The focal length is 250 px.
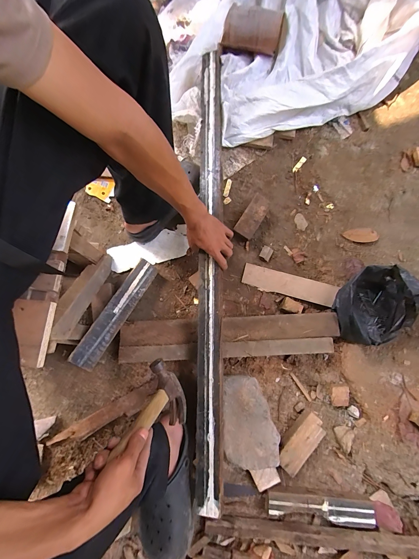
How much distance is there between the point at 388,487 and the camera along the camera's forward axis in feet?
2.076

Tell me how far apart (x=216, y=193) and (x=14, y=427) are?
592 mm

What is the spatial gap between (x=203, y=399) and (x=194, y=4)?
1202mm

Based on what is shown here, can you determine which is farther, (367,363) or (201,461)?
(367,363)

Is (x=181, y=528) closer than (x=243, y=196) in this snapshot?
Yes

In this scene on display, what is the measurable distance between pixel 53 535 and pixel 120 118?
18.58 inches

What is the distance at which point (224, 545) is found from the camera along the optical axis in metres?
0.586

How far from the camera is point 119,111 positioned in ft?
1.008

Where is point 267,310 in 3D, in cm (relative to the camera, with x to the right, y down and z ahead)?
(16.0, 8.6, 70.4)

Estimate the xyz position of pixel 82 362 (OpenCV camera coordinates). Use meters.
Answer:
(-0.288, 0.188, 0.575)

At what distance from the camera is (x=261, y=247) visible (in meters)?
0.744

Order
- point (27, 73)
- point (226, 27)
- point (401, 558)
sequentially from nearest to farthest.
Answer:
point (27, 73) < point (401, 558) < point (226, 27)

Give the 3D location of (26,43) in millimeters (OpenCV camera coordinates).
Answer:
(-155, -200, 215)

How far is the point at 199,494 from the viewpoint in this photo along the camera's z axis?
0.532 metres

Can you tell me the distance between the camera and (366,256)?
729 millimetres

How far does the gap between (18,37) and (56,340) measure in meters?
0.447

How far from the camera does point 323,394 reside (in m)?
0.673

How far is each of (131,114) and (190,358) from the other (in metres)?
0.510

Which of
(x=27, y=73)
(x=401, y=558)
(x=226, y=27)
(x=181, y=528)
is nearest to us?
(x=27, y=73)

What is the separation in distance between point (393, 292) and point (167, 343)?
597 millimetres

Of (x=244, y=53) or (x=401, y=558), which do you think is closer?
(x=401, y=558)

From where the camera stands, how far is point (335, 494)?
602 millimetres

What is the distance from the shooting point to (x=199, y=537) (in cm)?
58.7
